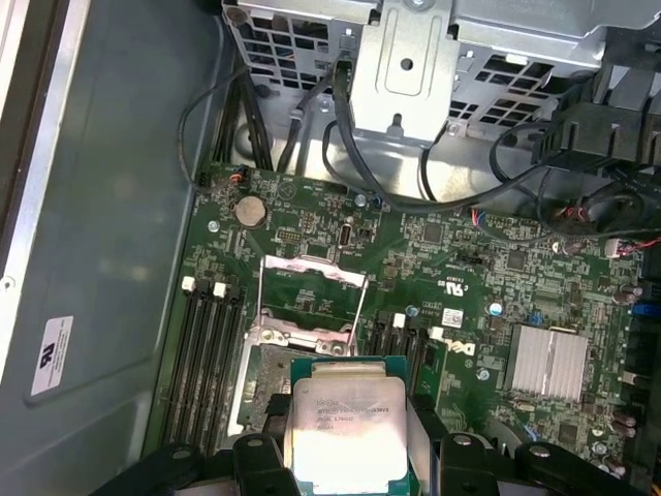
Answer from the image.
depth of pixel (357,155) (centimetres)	22.1
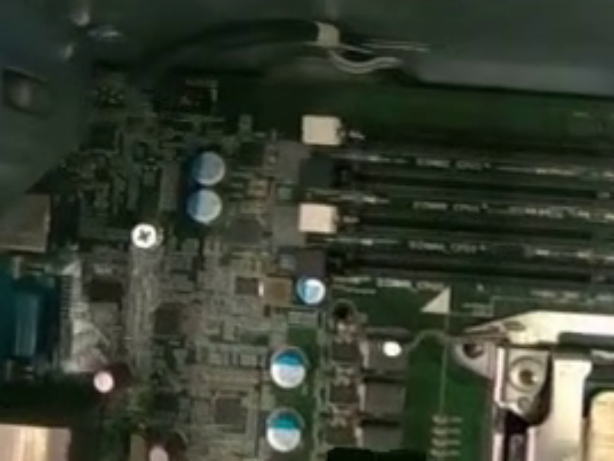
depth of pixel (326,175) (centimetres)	20.7
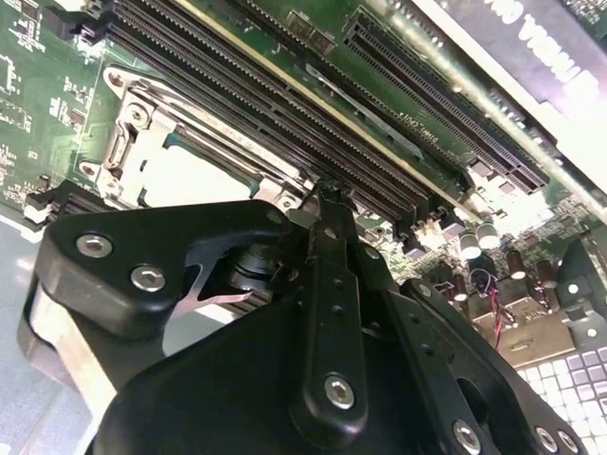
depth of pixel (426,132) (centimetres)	13.8
